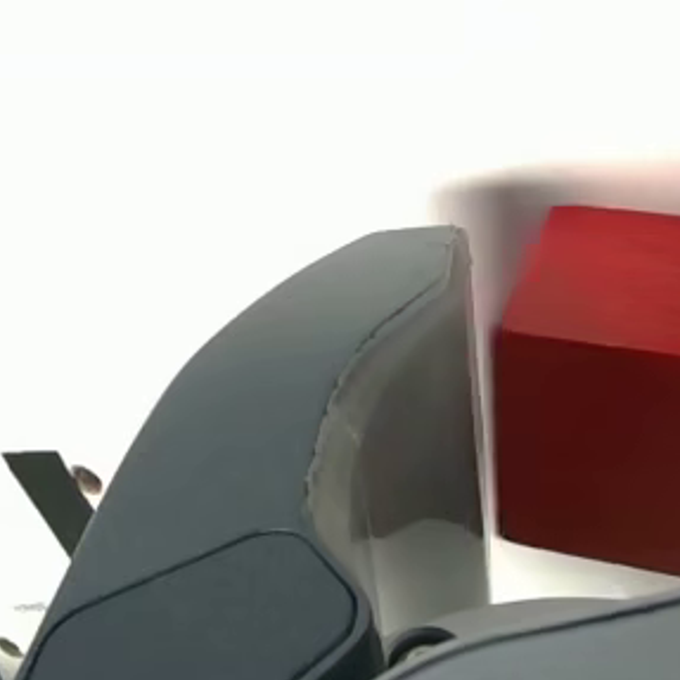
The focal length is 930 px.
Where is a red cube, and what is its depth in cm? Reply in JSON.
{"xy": [655, 377], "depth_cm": 11.6}
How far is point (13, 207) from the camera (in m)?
0.193
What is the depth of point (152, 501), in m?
0.080
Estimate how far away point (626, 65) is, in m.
0.140
